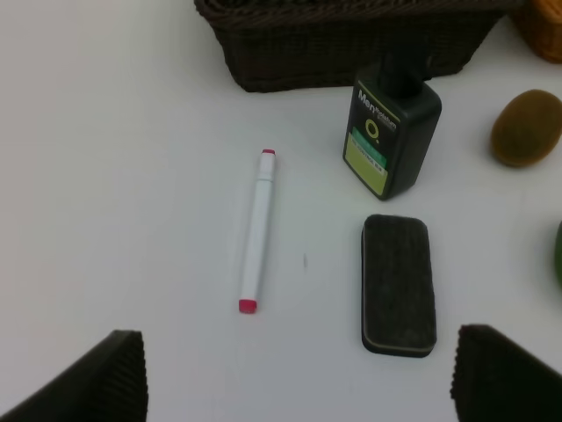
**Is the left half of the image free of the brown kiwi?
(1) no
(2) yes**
(2)

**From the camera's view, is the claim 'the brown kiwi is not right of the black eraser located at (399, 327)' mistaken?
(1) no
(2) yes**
(2)

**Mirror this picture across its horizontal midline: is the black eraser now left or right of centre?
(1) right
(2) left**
(1)

